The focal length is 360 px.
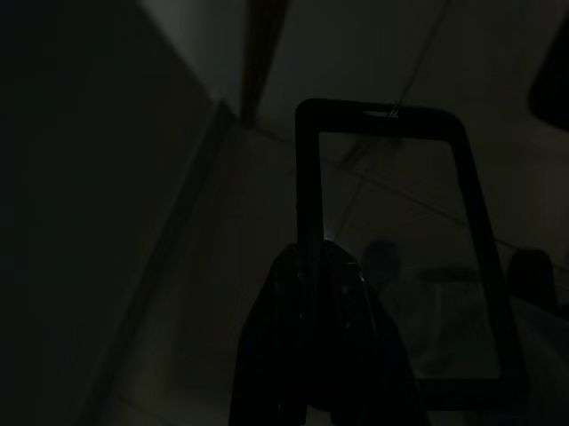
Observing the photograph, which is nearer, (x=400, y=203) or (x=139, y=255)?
(x=400, y=203)

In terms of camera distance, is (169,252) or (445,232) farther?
(169,252)

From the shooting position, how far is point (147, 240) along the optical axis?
0.640m

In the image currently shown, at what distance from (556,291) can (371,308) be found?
714 millimetres

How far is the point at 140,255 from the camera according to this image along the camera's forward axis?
2.106 ft

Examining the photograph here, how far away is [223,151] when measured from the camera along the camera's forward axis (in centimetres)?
65.3

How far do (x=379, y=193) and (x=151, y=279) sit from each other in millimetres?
619

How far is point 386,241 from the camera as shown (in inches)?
4.37

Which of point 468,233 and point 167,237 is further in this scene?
point 167,237

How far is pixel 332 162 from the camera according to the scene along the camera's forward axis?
4.81 inches

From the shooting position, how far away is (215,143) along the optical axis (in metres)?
0.653

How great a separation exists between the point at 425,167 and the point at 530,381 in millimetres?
77

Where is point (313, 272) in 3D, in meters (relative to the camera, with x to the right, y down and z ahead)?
(0.008, 0.017, 0.100)

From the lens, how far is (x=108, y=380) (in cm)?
65.6

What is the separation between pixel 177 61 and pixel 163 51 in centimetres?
3.9

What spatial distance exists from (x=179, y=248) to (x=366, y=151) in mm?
584

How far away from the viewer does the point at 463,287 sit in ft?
0.377

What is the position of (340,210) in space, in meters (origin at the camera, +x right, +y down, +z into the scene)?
(0.018, -0.001, 0.115)

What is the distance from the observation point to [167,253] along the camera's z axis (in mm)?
654

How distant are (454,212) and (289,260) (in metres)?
0.060

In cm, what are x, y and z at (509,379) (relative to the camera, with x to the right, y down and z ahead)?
(6.8, 5.0, 10.5)
